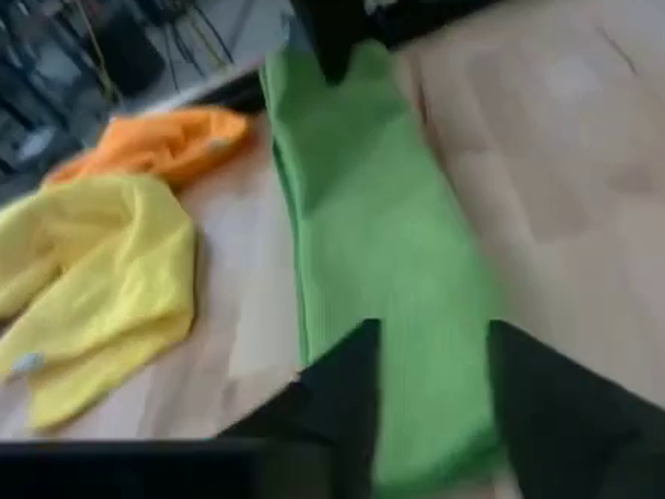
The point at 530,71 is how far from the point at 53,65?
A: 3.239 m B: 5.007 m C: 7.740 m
B
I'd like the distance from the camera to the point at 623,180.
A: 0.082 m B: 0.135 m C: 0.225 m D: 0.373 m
C
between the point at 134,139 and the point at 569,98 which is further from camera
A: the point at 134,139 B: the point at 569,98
A
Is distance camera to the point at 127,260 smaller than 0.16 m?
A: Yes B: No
B
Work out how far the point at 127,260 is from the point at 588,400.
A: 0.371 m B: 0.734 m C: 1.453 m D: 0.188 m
A
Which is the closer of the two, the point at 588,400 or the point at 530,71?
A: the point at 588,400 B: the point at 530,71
A
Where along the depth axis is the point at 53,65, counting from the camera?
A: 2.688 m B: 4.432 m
B
